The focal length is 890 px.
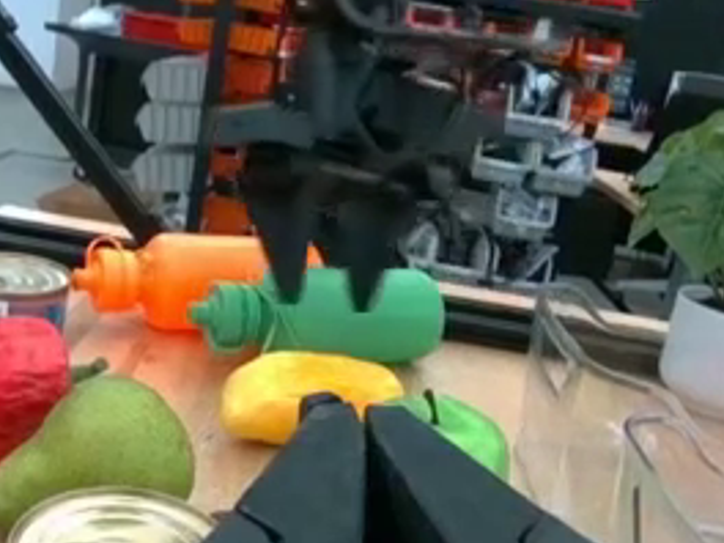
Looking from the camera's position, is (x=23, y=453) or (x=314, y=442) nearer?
(x=314, y=442)

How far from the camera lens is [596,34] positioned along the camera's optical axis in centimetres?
222.2

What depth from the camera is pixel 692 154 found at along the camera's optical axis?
2.255 feet

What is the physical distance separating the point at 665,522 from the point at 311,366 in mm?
245

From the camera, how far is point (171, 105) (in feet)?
9.349

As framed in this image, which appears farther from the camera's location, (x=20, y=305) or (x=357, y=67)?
(x=20, y=305)

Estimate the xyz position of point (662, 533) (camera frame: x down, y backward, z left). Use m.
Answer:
(0.096, -0.335, -0.108)

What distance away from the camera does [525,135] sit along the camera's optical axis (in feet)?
7.533

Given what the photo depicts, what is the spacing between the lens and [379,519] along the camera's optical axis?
0.087 meters

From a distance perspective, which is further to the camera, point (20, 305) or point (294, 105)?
point (20, 305)

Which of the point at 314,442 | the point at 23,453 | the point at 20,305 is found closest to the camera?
the point at 314,442

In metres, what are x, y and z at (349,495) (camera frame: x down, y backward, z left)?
(0.020, -0.079, 0.001)

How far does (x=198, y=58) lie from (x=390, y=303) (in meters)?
2.312

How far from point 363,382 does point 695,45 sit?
146.95 inches

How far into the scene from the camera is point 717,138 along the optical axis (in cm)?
69.6

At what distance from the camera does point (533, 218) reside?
234.7 centimetres

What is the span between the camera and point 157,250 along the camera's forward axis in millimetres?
661

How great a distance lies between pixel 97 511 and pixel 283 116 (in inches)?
8.09

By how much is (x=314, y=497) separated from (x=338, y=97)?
0.380 metres

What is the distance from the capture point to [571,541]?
71 millimetres

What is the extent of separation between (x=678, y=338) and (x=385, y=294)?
0.817ft

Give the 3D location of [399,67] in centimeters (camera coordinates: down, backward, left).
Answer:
(-10.8, -47.6, -1.8)

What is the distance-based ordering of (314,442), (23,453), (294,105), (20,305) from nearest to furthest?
(314,442)
(23,453)
(294,105)
(20,305)
